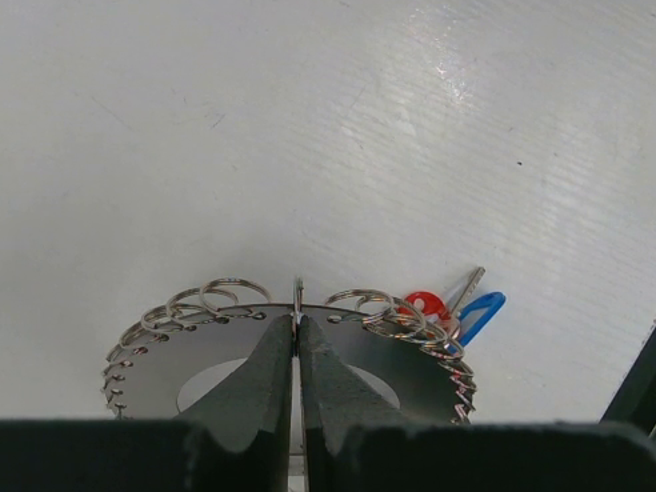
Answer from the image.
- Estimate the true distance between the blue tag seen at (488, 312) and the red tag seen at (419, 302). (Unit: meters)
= 0.032
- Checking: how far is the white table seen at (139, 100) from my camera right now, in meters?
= 0.239
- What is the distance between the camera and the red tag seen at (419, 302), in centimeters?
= 24.4
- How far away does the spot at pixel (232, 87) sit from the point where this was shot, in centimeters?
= 24.0
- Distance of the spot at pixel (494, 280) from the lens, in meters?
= 0.245
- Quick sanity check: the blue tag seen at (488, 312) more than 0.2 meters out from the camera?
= Yes
